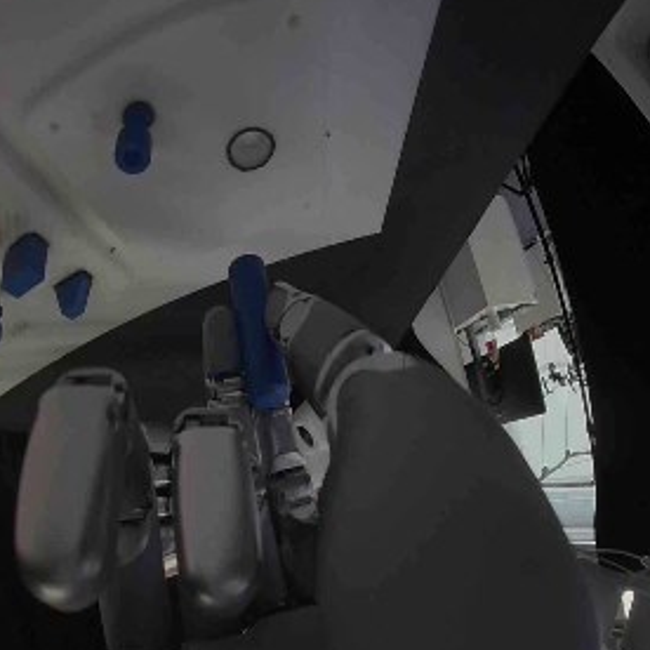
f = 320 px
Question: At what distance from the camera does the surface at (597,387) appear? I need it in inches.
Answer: The surface at (597,387) sits about 35.9 inches away.

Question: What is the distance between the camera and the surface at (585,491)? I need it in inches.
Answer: Maybe 108.7 inches.

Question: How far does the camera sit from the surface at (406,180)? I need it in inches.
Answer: It's 8.2 inches away.

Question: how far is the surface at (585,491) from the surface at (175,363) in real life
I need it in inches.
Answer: Just about 169.6 inches.

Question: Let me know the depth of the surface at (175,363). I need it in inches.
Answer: Close to 13.5 inches.

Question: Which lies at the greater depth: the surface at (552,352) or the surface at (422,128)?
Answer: The farther one is the surface at (552,352).

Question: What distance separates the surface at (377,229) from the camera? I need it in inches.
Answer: 9.9 inches, roughly.

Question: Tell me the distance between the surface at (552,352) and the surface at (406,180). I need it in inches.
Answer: The distance is about 157.9 inches.

